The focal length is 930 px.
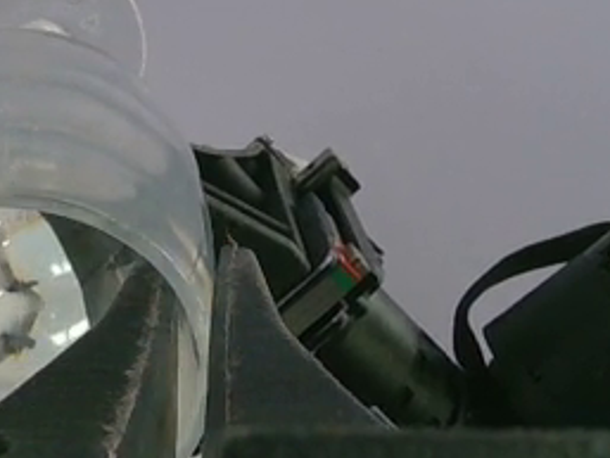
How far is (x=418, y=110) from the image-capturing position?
886 millimetres

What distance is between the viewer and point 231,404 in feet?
0.283

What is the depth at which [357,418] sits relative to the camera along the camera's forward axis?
0.272ft

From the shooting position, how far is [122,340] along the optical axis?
4.07 inches

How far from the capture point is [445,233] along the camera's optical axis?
2.852 feet

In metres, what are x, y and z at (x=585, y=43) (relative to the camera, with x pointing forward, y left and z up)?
(0.844, -0.251, 0.167)

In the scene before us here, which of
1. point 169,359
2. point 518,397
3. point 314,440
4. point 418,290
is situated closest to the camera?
point 314,440

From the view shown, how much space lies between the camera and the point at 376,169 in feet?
2.917

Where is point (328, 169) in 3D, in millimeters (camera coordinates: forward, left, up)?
(309, -7, 20)

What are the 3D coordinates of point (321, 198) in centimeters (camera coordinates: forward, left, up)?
(29.9, -0.5, 1.0)

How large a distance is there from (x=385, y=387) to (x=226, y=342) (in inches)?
6.96

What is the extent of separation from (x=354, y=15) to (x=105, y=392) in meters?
0.858

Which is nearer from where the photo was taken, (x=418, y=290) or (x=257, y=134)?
(x=418, y=290)

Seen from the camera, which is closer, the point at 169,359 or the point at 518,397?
the point at 169,359

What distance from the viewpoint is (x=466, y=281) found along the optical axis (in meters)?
0.859

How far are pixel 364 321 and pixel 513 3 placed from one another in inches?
26.25

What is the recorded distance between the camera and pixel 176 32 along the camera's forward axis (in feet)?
3.156

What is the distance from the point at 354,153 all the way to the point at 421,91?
8.6 centimetres

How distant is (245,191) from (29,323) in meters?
0.128

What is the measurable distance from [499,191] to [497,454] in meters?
0.839

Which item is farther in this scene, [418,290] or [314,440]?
[418,290]

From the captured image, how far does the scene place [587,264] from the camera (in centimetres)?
28.8

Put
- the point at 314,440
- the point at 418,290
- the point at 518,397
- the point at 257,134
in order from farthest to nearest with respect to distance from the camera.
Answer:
the point at 257,134 → the point at 418,290 → the point at 518,397 → the point at 314,440
